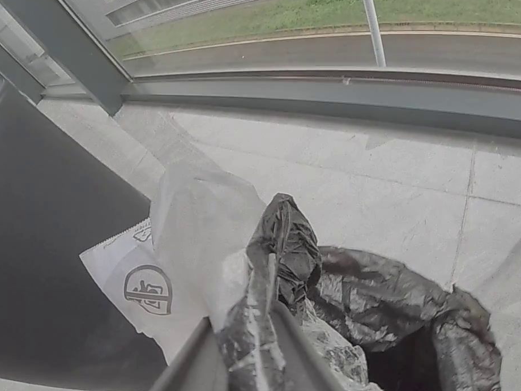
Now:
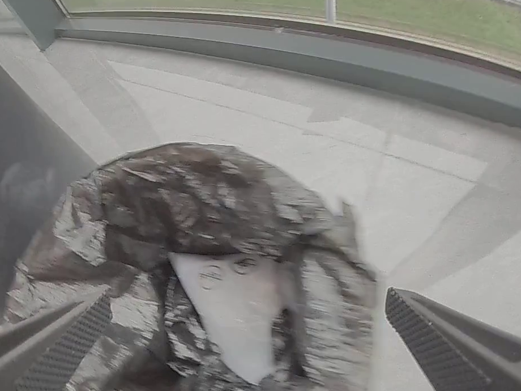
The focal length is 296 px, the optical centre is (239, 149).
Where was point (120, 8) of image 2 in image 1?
[183, 71]
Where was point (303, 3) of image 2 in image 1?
[367, 51]
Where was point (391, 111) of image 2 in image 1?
[467, 150]
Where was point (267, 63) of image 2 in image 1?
[340, 115]
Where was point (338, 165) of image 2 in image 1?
[426, 212]
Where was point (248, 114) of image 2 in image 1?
[331, 169]
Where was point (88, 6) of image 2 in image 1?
[150, 70]
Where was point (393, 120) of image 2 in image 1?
[471, 159]
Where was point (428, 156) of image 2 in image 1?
[509, 191]
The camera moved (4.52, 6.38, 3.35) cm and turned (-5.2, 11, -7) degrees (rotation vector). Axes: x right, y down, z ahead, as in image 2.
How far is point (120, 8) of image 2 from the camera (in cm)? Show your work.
In image 1: (183, 71)
Lens distortion: too large to triangulate
Depth: about 79.0 cm
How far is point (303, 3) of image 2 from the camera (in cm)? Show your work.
In image 1: (367, 51)
Lens distortion: too large to triangulate
Depth: about 51.9 cm
